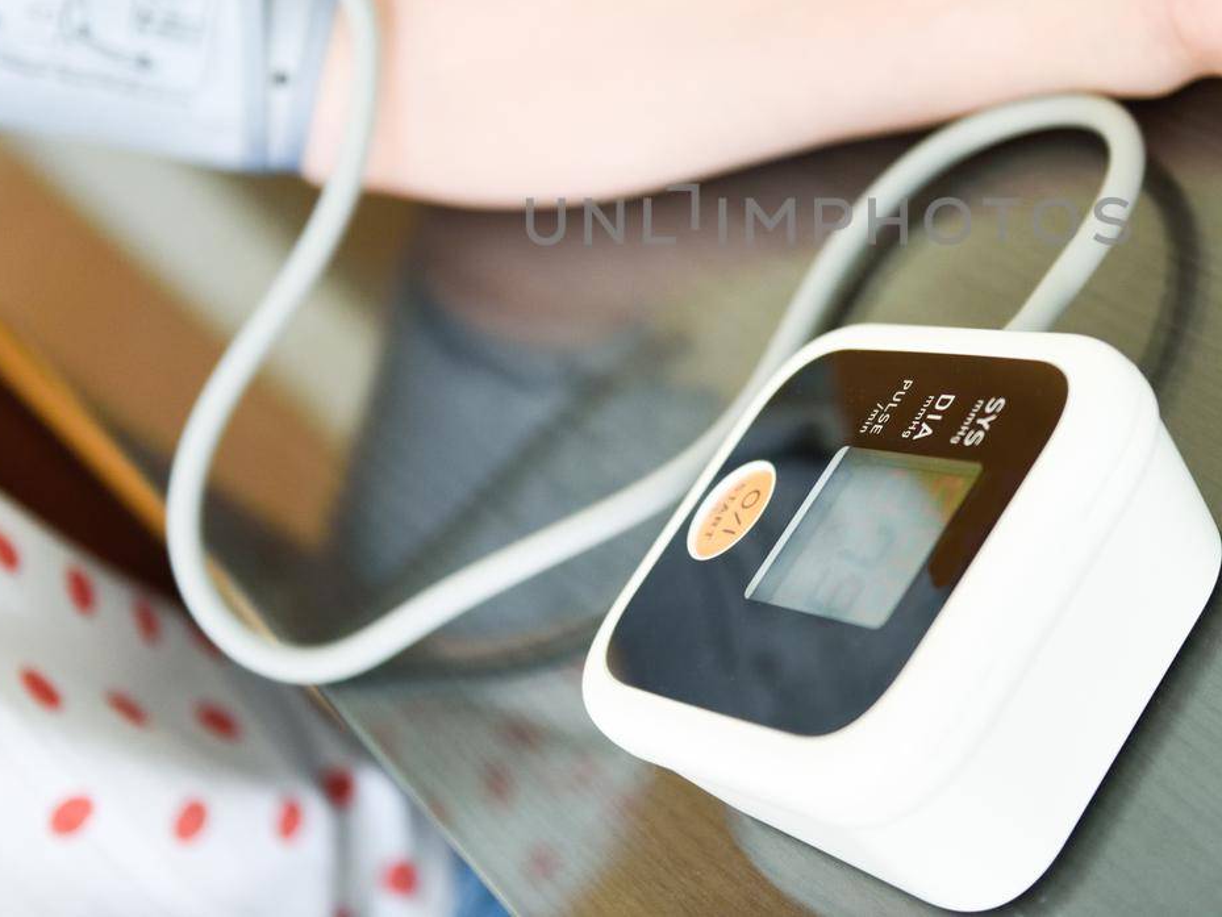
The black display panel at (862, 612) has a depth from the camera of 36 centimeters.
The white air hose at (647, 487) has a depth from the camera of 46 centimeters.
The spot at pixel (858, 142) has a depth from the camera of 55 centimeters.
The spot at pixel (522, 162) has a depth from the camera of 57 centimeters.
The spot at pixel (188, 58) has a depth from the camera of 56 centimeters.
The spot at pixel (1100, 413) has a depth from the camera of 36 centimeters.
